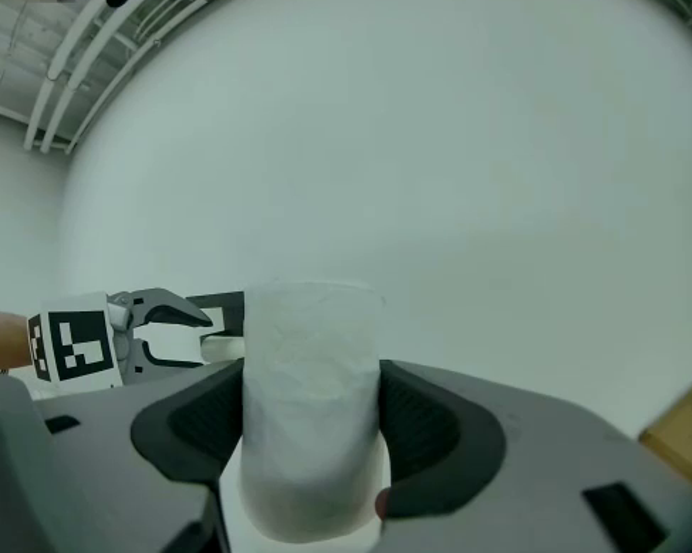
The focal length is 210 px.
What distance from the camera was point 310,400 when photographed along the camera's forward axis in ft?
0.25

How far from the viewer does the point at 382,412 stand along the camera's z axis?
8.9 centimetres

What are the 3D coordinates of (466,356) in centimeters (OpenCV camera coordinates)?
(18.0, 11.9, 30.0)

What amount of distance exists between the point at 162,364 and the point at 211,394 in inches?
8.45

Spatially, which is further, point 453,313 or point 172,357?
point 172,357

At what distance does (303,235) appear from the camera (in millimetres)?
345

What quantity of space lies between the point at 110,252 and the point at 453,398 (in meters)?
1.00

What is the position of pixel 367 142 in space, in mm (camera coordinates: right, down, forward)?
(42, -224, 324)

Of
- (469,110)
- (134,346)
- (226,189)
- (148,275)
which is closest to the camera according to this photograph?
(134,346)

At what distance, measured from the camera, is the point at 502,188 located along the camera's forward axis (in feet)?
0.94

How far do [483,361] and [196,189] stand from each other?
2.135 ft

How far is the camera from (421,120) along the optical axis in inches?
12.10

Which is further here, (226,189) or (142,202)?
(142,202)

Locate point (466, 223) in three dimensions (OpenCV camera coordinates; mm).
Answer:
(181, -74, 299)

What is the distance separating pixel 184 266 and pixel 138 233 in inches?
10.70

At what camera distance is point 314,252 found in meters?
0.34

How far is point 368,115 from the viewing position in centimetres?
32.3

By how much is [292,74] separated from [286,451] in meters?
0.61

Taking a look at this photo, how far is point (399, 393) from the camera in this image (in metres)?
0.08

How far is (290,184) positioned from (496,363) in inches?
17.46

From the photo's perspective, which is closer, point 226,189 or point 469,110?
point 469,110

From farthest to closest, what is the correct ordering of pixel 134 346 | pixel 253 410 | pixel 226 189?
pixel 226 189, pixel 134 346, pixel 253 410

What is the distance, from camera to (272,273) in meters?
0.36
